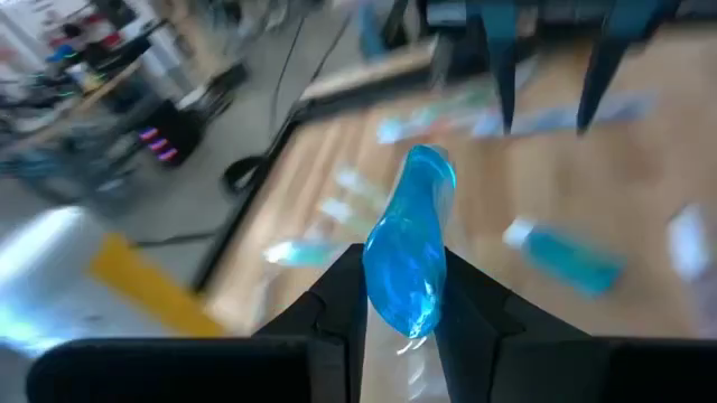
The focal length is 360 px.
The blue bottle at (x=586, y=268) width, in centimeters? 3.7 cm
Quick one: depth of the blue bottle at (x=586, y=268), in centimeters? 30.4 cm
